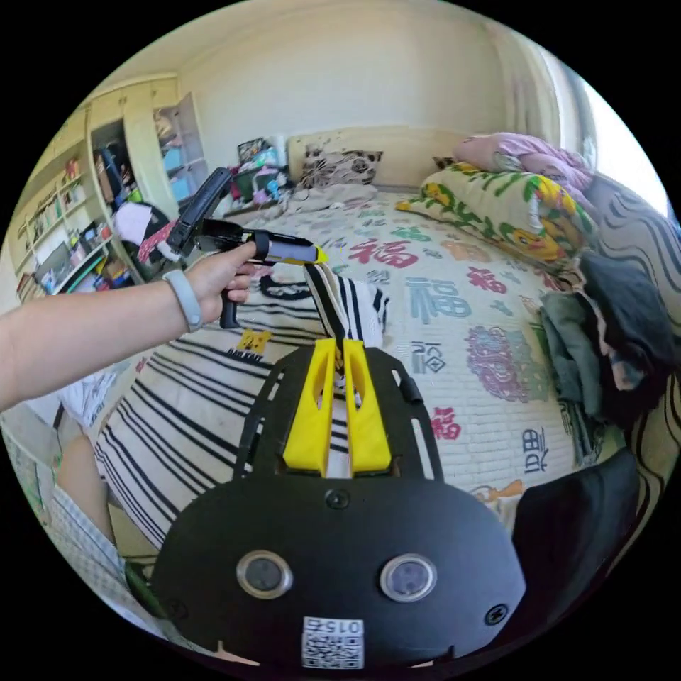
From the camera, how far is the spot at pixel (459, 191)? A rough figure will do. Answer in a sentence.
The range from the camera to the spot at pixel (459, 191) is 547 mm.
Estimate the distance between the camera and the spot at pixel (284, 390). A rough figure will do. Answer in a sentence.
The distance between the lens and the spot at pixel (284, 390) is 83 mm.
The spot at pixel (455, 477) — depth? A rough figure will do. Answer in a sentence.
From where the picture was taken, the spot at pixel (455, 477) is about 162 mm away.
